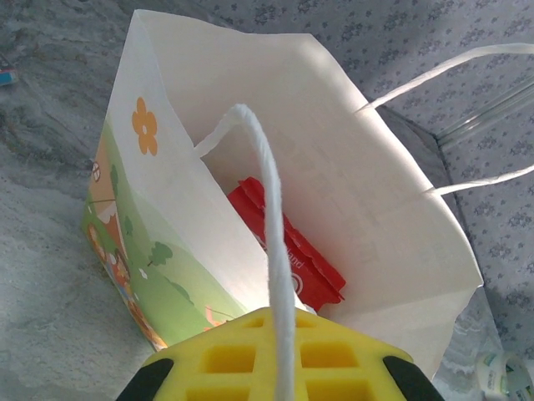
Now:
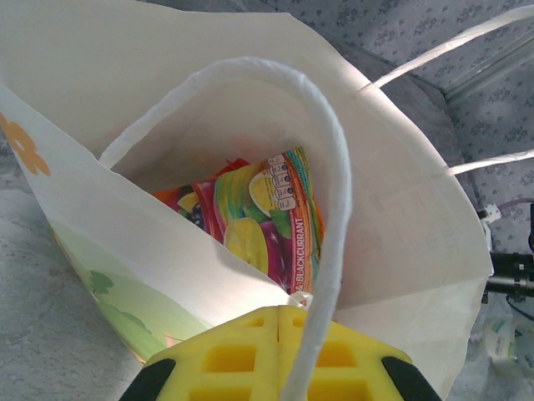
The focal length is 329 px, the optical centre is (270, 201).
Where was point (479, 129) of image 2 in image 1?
[469, 172]
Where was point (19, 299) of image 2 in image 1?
[49, 288]
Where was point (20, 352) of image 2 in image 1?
[46, 337]
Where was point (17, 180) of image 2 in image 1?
[56, 182]
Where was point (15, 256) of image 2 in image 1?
[49, 248]
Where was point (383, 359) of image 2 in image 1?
on the gripper
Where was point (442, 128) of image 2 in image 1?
[435, 169]
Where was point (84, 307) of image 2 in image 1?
[105, 301]
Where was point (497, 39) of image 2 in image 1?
[483, 94]
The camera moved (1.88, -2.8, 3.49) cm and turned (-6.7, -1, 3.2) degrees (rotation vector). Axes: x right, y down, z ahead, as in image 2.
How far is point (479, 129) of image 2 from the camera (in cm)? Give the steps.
In image 1: (469, 172)
Lens distortion: small
With the camera's turn undone = (469, 172) rotated by (6.7, 1, -3.2) degrees = (478, 120)
Disparity in y = 120 - 129 = -9 px, too small to triangulate
Depth by eye: about 85.1 cm
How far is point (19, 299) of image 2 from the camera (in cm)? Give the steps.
In image 1: (49, 288)
Lens distortion: small
With the camera's turn undone = (49, 288) rotated by (6.7, 1, -3.2) degrees = (67, 259)
Disparity in x = 67 - 19 = 48 px
Pixels from centre = 67 - 270 = -203 px
Depth = (focal length * move right - pixels from centre * move ahead) / disparity = (329 * 1.88 - (-203) * 3.49) / 48 = (618.52 - (-708.47)) / 48 = 1326.99 / 48 = 27.6 cm
